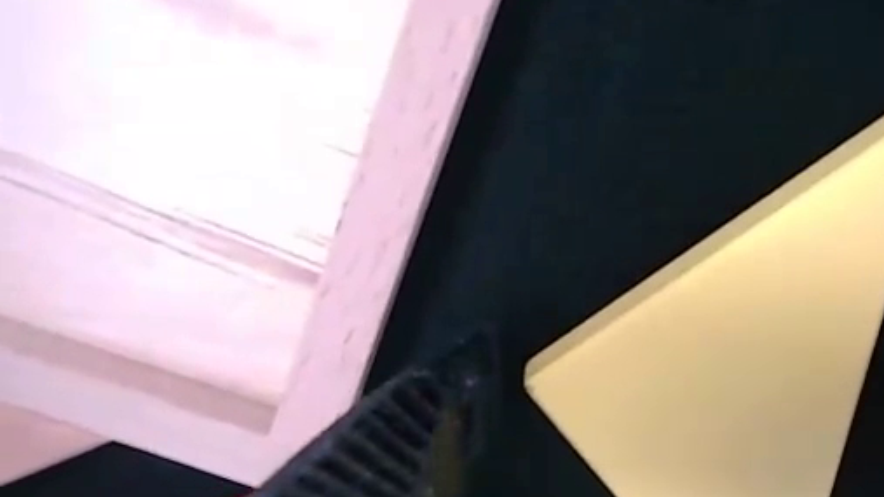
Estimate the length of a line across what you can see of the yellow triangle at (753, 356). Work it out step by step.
True size ≈ 4.1 cm
Edges: (600, 311), (859, 388)
Size in the image = √((859 − 600)² + (388 − 311)²) = 270 px
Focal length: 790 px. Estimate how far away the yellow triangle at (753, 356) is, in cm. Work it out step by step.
Distance = focal length × true size ÷ size in the image = 790 × 4.1 ÷ 270 = 12.0 cm
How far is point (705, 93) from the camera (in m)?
0.110
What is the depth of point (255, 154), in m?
0.113
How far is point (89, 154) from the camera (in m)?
0.114
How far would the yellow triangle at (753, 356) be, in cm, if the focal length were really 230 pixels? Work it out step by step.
Distance = focal length × true size ÷ size in the image = 230 × 4.1 ÷ 270 = 3.5 cm
